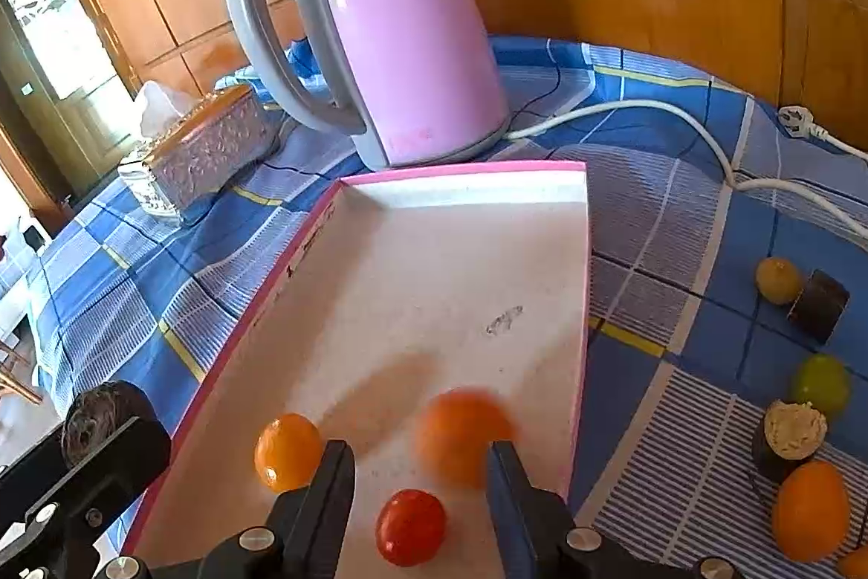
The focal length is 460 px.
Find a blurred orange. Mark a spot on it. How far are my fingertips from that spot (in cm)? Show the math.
Where the fingertips would meet: at (421, 456), depth ≈ 12.9 cm
Blurred orange: at (463, 438), depth ≈ 17.3 cm
Forward = object depth - fingertip depth = 17.3 - 12.9 = 4.4 cm
Right of the fingertips ≈ 1.7 cm
Down from the fingertips ≈ 0.5 cm
Total distance = sqrt(forward^2 + right^2 + down^2) = sqrt(4.4^2 + 1.7^2 + 0.5^2) = 4.7 cm
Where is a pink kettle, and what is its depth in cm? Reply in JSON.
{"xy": [397, 27], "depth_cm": 27.0}
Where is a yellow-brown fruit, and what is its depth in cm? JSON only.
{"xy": [779, 279], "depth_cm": 18.7}
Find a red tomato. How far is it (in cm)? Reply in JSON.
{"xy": [411, 526], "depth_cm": 15.7}
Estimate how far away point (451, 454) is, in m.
0.17
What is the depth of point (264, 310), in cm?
27.1
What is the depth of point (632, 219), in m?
0.26
